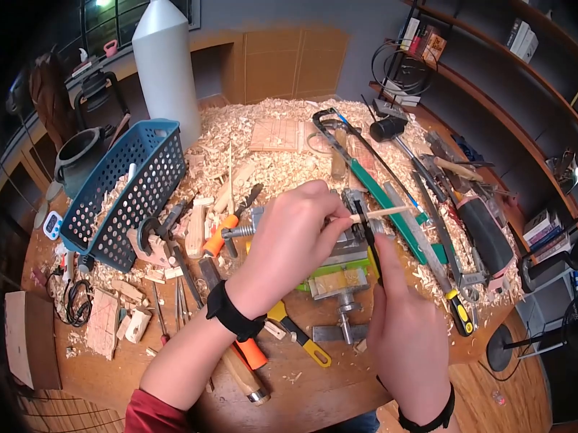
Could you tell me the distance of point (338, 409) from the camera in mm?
232

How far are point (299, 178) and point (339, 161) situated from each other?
89mm

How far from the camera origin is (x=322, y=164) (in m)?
0.452

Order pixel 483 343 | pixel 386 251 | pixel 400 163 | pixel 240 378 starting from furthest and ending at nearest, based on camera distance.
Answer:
pixel 400 163 → pixel 483 343 → pixel 240 378 → pixel 386 251

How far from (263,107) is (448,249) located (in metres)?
0.609

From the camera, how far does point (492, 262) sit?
33.5 centimetres

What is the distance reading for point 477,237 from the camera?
383mm

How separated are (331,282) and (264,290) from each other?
143 mm

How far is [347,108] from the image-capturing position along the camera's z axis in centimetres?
63.8

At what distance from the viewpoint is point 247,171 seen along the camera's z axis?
0.437 meters

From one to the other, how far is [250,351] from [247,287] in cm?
14.5

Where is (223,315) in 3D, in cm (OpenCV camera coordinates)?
(-6.0, 8.6, 17.7)

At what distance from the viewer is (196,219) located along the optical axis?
14.58 inches

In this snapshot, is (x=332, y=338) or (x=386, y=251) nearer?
(x=386, y=251)

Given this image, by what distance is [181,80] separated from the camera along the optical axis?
1.249 feet

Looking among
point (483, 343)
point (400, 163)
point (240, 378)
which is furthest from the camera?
point (400, 163)

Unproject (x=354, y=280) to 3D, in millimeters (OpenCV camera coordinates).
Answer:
(94, 92, 301)

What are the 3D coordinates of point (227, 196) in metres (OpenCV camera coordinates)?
(-0.114, -0.038, 0.400)

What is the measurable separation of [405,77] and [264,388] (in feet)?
6.773

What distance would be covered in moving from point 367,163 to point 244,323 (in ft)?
1.361

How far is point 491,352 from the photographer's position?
28.88 inches

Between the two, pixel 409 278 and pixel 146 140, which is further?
pixel 146 140
